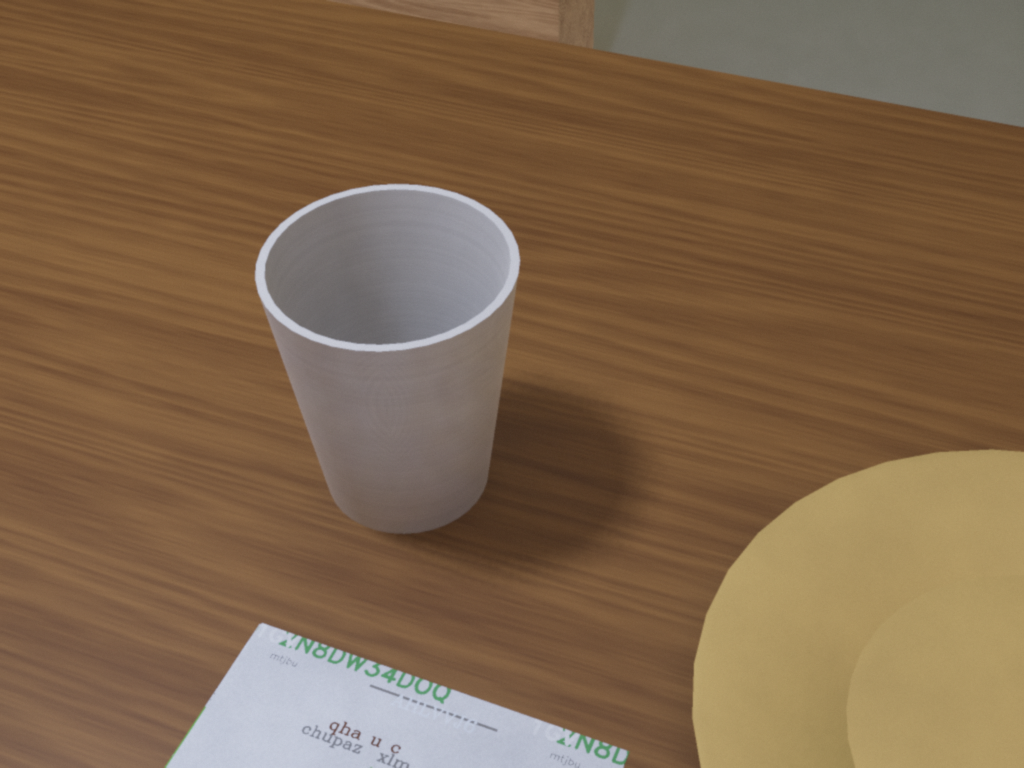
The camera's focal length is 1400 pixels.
Input: What is the distance between the cup seen at (402,398) and pixel (921,458), measured point to point in centimetres? Tell me briefly.
Output: Best guess: 20.0 centimetres.
Input: Give the depth of pixel (921,458) relative to the camera. Measure in centimetres. Tell me briefly.
Output: Roughly 52.0 centimetres.
Input: Depth of the cup seen at (402,398) from the viewer in centimetres? Answer in a sentence.
Output: The cup seen at (402,398) sits about 45.6 centimetres away.
